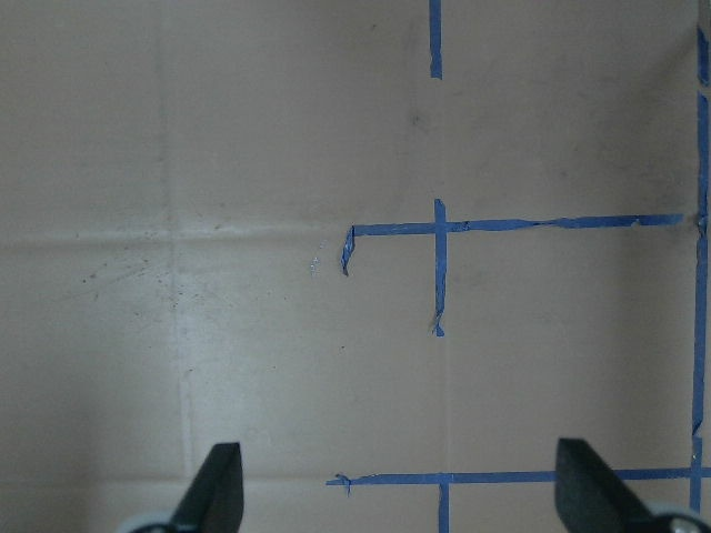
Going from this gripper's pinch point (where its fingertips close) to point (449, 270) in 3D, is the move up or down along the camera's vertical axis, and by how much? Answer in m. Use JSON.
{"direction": "up", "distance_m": 0.054}

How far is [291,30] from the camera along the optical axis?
0.467m

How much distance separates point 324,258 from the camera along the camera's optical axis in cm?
48.3

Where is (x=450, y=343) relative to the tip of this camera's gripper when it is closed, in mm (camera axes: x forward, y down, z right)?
(326, 15, 75)

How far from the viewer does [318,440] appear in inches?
19.58

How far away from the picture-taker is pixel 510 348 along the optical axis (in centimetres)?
48.5

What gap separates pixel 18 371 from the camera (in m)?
0.500

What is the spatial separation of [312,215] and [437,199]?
4.56 inches

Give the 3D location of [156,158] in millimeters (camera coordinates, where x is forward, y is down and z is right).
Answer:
(479, -100, -187)

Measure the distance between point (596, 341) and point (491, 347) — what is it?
0.097 meters

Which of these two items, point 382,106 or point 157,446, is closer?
point 382,106

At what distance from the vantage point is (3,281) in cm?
49.3

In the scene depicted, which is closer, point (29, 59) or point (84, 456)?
point (29, 59)

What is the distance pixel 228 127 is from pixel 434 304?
252 millimetres

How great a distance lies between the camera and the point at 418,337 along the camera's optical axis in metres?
0.487

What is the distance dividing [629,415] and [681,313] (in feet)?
0.352

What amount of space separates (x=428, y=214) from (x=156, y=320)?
0.276 meters

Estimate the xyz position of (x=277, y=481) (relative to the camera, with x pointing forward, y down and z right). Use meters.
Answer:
(0.502, 0.209, -0.078)

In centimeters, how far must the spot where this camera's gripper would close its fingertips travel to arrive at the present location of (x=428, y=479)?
37.2

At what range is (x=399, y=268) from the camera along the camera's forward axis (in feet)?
1.581

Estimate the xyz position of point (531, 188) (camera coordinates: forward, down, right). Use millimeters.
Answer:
(472, -72, 159)

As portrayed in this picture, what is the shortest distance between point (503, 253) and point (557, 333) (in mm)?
91

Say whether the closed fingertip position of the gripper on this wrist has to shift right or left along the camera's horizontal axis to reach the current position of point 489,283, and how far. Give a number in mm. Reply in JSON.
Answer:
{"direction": "right", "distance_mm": 110}

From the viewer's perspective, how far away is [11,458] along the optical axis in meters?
0.507

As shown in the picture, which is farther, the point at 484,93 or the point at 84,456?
the point at 84,456
